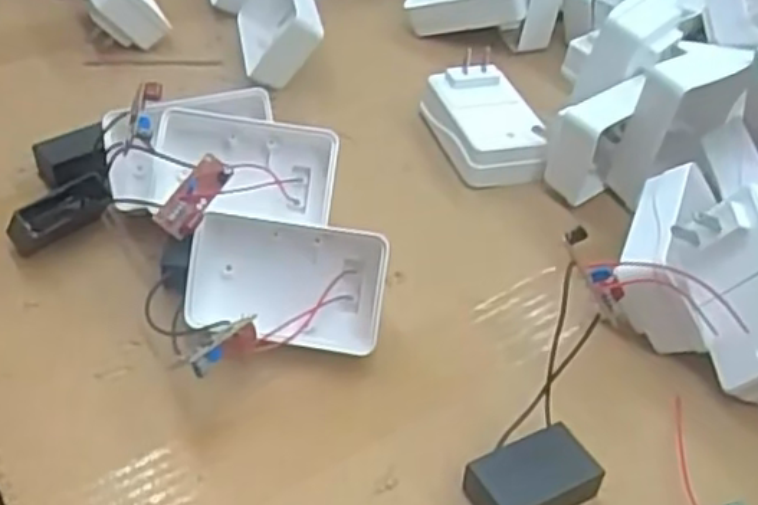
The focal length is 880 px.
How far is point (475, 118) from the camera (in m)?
0.517
